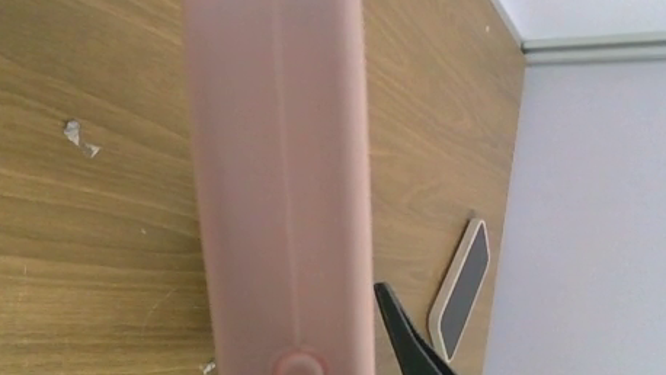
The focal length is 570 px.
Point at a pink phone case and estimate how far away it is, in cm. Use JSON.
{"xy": [274, 7], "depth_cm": 4.4}
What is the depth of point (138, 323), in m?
0.253
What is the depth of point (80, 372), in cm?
23.0
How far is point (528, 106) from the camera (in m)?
0.792
